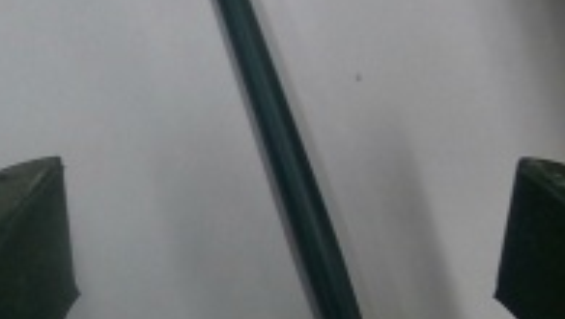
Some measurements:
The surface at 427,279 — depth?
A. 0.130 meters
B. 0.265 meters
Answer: A.
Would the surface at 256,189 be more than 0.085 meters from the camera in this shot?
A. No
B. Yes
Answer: B.
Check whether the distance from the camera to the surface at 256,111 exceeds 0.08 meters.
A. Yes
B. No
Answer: A.
